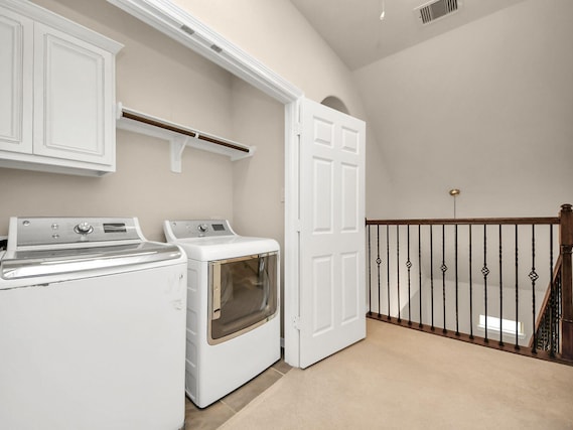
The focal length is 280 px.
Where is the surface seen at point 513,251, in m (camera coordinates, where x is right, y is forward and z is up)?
(3.13, 4.00, -0.50)

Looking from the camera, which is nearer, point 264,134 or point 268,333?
point 268,333

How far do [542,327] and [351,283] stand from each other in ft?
7.78

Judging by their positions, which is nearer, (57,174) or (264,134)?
(57,174)

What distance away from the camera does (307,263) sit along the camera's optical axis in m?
2.07

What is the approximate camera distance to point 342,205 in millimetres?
2339

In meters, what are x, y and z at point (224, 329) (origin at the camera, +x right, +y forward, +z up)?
(-0.38, 1.68, -0.70)

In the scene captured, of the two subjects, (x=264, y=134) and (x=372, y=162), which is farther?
(x=372, y=162)

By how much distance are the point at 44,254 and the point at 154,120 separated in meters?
1.12

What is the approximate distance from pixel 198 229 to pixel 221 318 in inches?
33.7

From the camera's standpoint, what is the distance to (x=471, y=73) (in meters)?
2.85

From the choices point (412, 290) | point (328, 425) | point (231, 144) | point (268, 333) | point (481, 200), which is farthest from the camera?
point (412, 290)

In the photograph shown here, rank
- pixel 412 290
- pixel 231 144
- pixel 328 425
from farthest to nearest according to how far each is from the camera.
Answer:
pixel 412 290 → pixel 231 144 → pixel 328 425

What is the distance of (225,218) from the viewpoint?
2.67 metres

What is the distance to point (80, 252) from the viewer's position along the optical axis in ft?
3.91

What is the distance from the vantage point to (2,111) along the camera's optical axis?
47.7 inches

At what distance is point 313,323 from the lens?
2.10 m

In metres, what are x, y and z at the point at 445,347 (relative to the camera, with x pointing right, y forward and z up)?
(1.32, 2.37, -1.10)

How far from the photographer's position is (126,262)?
1.18 metres

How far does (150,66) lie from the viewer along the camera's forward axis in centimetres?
206

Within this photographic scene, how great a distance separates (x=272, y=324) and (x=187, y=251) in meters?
0.84

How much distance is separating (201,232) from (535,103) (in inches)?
138

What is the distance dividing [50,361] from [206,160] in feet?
6.09
